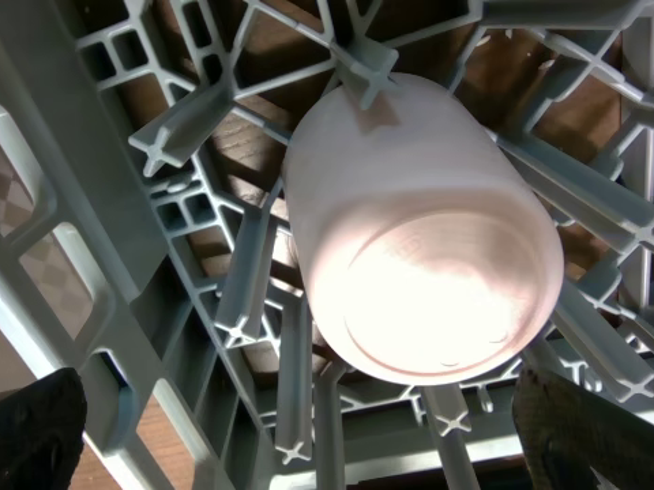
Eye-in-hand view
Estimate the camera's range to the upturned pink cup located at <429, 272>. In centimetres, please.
The camera is 9.4 centimeters from the upturned pink cup located at <429, 272>.

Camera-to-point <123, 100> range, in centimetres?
Estimated at 17.7 centimeters.

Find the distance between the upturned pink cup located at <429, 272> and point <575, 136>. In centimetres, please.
It comes to 14.3 centimeters.

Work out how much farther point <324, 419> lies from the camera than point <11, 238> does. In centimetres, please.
Just about 10.6 centimeters.

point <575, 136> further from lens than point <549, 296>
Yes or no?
Yes.

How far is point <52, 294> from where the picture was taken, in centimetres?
I'd say 21.9 centimeters.

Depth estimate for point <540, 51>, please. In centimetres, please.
Depth: 17.9 centimeters.

